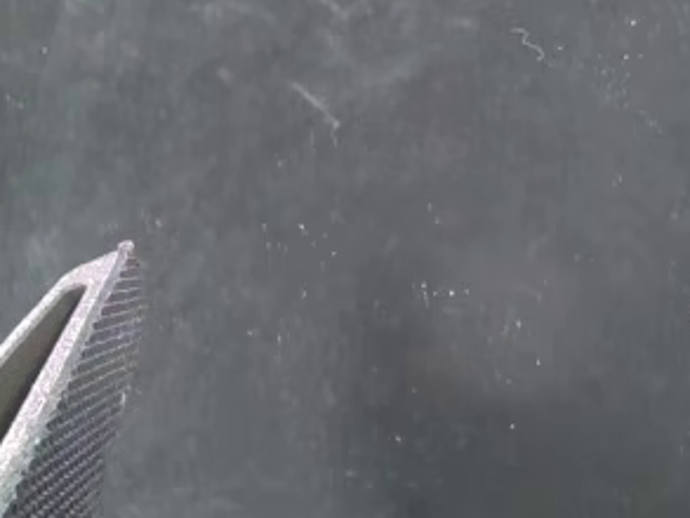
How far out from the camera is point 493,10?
253 millimetres

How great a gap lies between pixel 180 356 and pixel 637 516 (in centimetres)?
12.2

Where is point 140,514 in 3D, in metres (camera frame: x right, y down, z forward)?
(-0.050, 0.062, 0.182)

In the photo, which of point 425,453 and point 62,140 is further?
point 62,140

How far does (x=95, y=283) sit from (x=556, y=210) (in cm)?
14.3

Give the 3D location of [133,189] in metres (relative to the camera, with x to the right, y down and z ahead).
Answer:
(-0.060, -0.019, 0.222)

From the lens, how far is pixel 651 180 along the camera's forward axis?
0.23 m

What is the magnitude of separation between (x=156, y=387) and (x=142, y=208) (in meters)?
0.05

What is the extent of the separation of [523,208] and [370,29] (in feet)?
0.25

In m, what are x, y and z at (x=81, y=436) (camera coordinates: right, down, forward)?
(-0.037, 0.025, 0.106)

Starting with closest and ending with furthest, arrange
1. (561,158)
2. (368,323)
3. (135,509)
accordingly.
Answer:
(135,509)
(368,323)
(561,158)

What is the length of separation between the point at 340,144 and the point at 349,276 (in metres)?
0.04

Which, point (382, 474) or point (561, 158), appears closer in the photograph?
point (382, 474)

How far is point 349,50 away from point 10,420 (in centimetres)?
17.6

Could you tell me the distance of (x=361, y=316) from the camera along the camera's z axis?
205 mm

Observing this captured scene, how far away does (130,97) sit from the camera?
0.24m

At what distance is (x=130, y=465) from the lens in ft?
0.61

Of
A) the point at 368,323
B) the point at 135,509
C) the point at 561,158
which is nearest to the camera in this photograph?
the point at 135,509

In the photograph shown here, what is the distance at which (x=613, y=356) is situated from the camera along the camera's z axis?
20.1 centimetres

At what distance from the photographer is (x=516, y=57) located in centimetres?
24.4

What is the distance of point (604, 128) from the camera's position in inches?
9.16

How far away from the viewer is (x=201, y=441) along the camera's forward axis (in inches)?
7.48

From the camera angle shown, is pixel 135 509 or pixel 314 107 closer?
pixel 135 509
